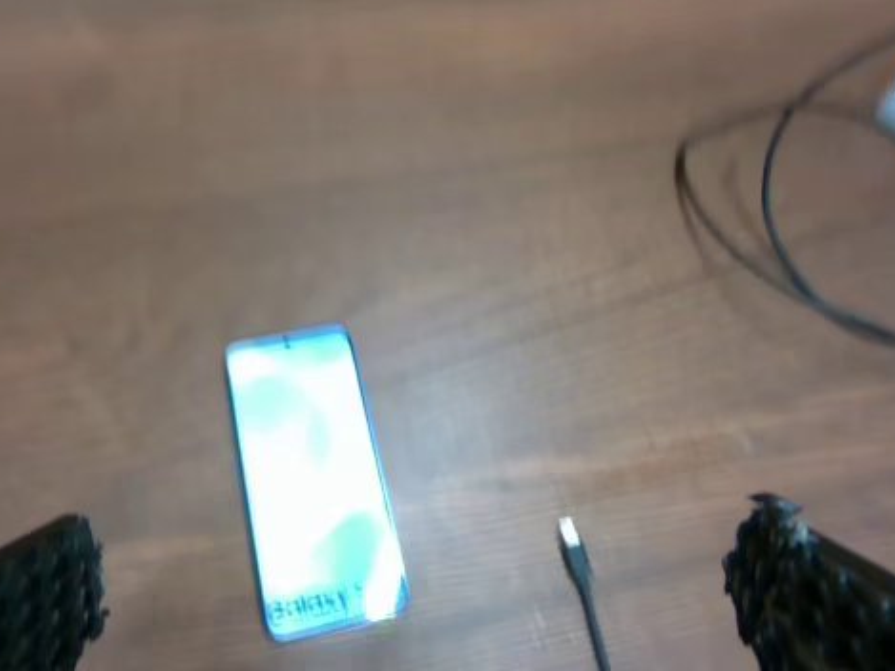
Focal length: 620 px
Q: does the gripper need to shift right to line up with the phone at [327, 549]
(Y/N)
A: N
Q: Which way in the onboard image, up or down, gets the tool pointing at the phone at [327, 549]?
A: Down
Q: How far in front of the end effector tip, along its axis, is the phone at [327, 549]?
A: 7 inches
